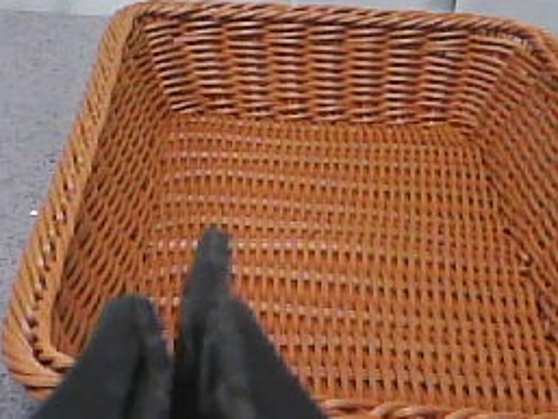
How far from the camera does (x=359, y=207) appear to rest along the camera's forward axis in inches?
20.56

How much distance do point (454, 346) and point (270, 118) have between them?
0.682ft

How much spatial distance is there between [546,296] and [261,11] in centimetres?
22.6

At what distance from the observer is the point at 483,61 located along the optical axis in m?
0.596

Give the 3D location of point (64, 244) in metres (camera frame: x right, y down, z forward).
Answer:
(-0.076, 0.012, 0.372)

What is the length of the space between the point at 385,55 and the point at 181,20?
11.6 centimetres

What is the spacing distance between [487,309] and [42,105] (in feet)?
0.951

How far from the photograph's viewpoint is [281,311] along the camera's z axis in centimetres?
44.3

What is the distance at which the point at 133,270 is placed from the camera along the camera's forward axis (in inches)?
17.63

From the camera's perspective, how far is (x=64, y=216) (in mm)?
387

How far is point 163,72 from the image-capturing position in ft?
1.913

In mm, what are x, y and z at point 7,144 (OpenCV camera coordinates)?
(-148, -35, 569)

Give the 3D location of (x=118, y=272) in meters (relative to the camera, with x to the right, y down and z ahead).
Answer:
(-0.065, 0.026, 0.431)

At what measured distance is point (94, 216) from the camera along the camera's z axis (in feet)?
1.390

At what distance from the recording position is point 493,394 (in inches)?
16.47

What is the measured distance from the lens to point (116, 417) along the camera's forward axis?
83 mm

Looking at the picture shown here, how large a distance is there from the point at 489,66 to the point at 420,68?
0.037 m
